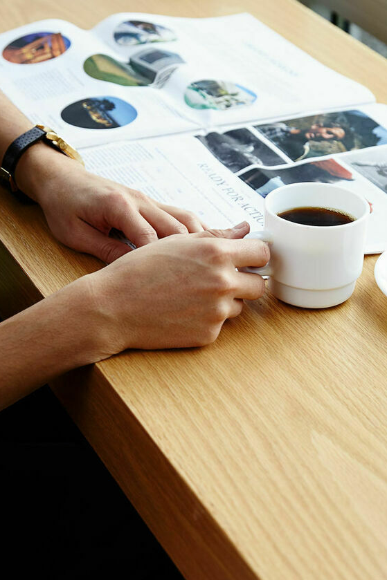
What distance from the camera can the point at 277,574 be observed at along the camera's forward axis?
2.14 feet

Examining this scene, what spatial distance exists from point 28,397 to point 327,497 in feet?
1.73

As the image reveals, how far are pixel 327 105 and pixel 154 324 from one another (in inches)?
19.7

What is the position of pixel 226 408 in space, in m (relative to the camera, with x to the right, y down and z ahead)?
(0.02, 0.09, 0.80)

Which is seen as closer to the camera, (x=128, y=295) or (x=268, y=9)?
(x=128, y=295)

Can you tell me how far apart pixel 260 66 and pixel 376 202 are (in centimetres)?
36

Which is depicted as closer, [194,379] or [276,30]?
[194,379]

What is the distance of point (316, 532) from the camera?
0.69 meters

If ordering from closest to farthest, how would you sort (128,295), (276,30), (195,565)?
1. (195,565)
2. (128,295)
3. (276,30)

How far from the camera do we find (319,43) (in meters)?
1.47

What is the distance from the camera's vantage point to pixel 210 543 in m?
0.71

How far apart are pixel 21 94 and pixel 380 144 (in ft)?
1.35

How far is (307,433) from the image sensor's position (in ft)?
2.55

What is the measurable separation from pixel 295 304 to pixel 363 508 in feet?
0.87

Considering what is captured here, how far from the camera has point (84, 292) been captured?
2.86 ft

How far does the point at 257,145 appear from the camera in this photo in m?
1.18

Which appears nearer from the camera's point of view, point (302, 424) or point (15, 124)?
point (302, 424)

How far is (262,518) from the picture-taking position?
0.70 m

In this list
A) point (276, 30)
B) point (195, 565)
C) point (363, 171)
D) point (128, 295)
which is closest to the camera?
point (195, 565)

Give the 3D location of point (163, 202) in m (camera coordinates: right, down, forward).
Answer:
(-0.03, -0.08, 1.07)

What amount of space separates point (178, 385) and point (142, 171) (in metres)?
0.36

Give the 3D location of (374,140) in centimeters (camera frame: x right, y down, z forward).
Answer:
(19, -16, 120)

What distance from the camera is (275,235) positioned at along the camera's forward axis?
916mm
